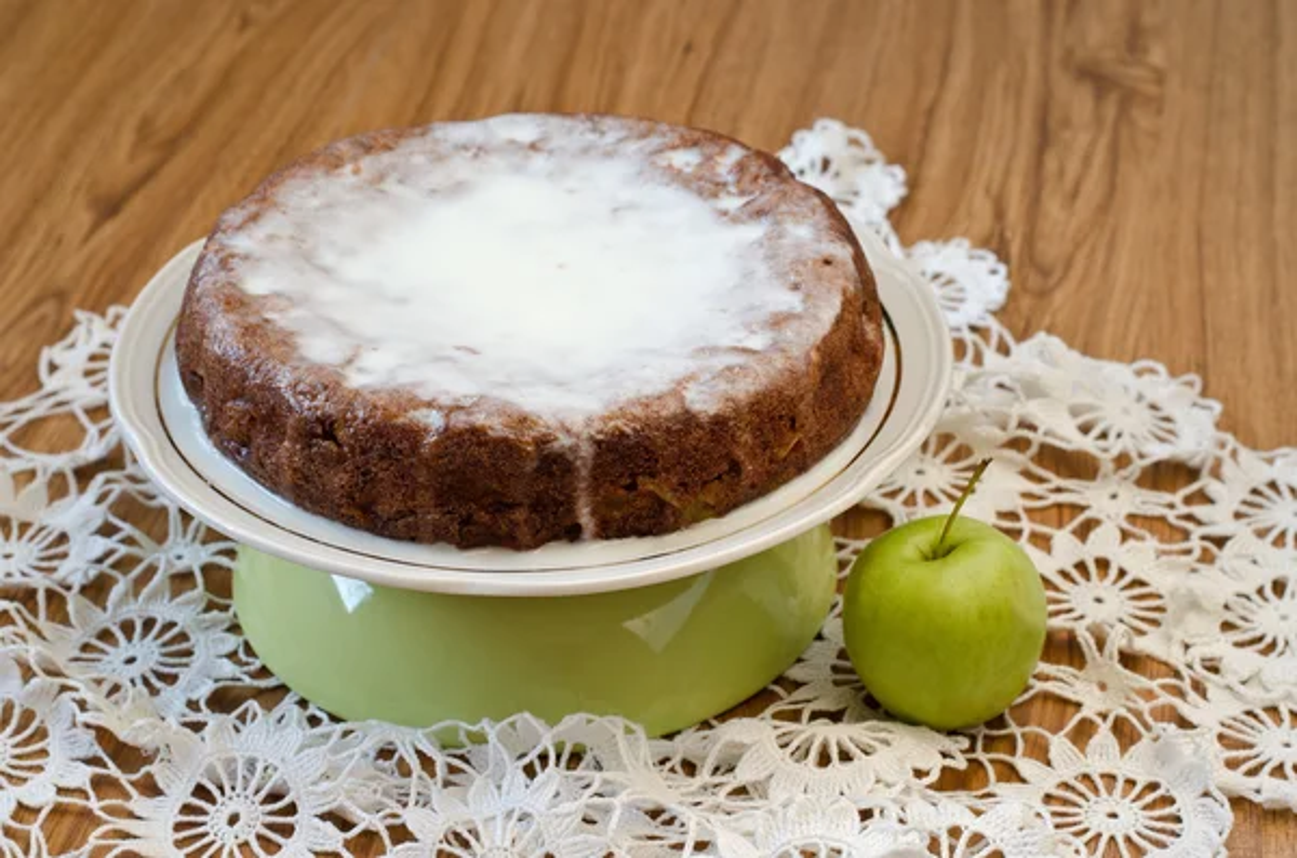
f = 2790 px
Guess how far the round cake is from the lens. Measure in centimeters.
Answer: 88.7cm
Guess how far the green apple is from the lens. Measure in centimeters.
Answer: 88.0cm
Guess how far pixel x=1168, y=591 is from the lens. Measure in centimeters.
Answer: 96.1cm
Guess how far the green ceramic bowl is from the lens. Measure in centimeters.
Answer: 88.8cm
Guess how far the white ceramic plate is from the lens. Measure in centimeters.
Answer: 84.6cm
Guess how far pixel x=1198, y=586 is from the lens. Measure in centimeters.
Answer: 96.5cm
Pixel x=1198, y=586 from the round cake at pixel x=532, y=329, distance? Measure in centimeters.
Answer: 25.5cm
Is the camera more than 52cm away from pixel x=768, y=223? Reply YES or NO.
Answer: YES
